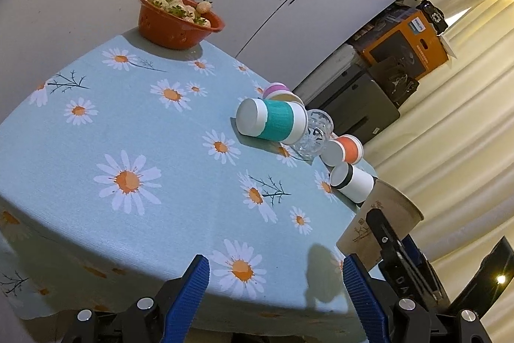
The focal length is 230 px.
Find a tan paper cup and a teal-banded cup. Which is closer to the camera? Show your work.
Tan paper cup: pixel (401, 213), depth ≈ 20.6 cm
Teal-banded cup: pixel (281, 122), depth ≈ 31.7 cm
Depths: 20.6 < 31.7
Closer: tan paper cup
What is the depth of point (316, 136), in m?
0.392
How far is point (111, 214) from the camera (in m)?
0.147
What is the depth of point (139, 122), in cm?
20.9
